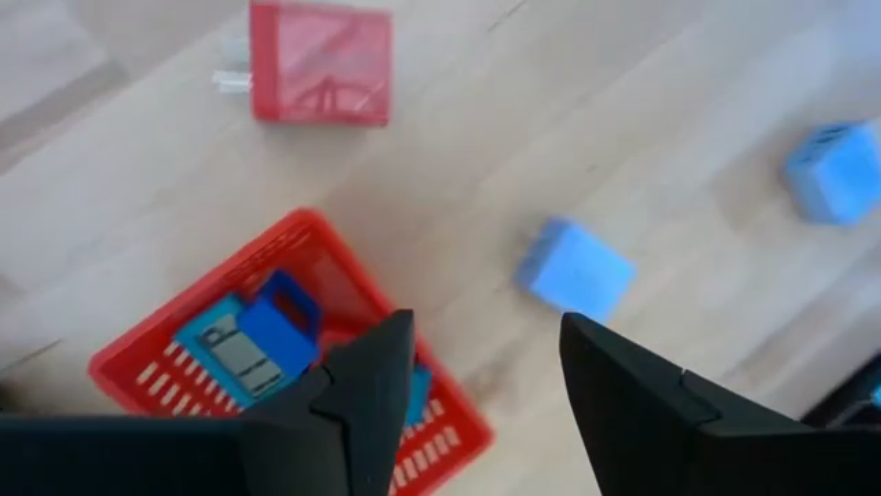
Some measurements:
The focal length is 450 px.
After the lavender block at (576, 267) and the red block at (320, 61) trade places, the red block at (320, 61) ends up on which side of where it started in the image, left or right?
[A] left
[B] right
[B] right

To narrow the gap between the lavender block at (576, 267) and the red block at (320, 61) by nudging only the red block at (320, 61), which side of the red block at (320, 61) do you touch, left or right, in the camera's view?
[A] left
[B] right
[A] left

